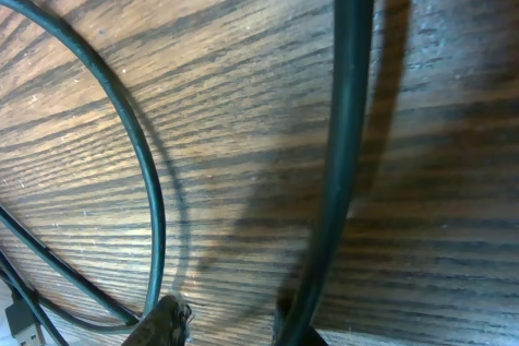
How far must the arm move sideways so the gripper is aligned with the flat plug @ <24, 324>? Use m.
0.123 metres to the left

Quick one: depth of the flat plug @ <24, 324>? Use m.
About 0.205 metres

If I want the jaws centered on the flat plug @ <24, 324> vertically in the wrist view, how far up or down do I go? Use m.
0.087 metres down

